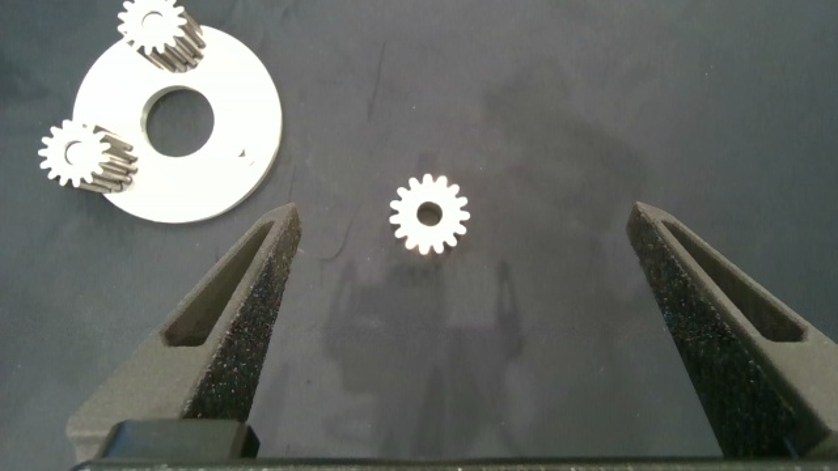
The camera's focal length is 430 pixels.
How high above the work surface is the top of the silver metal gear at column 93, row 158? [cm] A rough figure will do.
about 4 centimetres

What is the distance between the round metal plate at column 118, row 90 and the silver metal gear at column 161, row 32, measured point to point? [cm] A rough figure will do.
about 6 centimetres

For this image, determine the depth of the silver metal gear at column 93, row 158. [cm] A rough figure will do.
about 26 centimetres

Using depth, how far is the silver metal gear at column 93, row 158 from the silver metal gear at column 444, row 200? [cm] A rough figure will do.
about 21 centimetres

